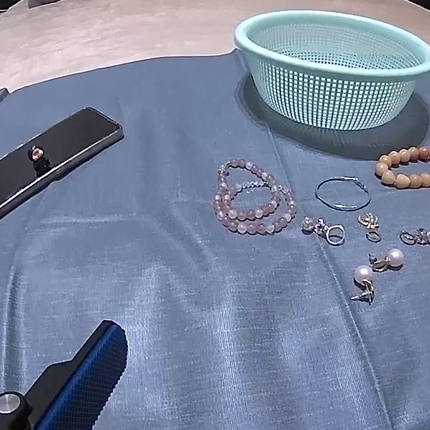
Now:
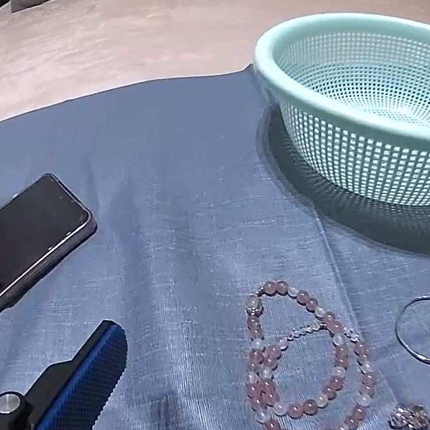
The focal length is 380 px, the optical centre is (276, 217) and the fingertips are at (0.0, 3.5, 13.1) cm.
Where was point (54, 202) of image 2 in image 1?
[94, 120]
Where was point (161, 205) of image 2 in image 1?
[167, 123]
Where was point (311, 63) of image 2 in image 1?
[278, 44]
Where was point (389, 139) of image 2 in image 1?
[319, 74]
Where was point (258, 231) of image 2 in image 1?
[230, 136]
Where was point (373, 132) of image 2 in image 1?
[309, 70]
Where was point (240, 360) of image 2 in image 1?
[211, 191]
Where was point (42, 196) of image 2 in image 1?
[85, 117]
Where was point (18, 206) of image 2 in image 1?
[66, 123]
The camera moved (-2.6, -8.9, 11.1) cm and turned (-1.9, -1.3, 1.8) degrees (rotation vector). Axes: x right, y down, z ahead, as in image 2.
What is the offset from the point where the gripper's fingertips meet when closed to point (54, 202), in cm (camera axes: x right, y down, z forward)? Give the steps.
Match in image 1: (94, 120)
Lens distortion: too large to triangulate
Depth ≈ 22.1 cm
Right of the camera ≈ -14.7 cm
Down from the camera ≈ -1.0 cm
Offset = (right, down, depth) - fingertips = (-14.7, -1.0, 22.1) - (0.0, 3.5, 13.1) = (-14.7, -4.5, 9.0) cm
Between the fingers? no
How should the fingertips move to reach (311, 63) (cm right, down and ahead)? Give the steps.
Match in image 1: (278, 44)
Lens distortion: too large to triangulate
Depth ≈ 30.0 cm
Right of the camera ≈ 3.0 cm
Down from the camera ≈ -12.9 cm
Offset = (right, down, depth) - fingertips = (3.0, -12.9, 30.0) - (0.0, 3.5, 13.1) = (3.0, -16.4, 16.9) cm
Between the fingers? no
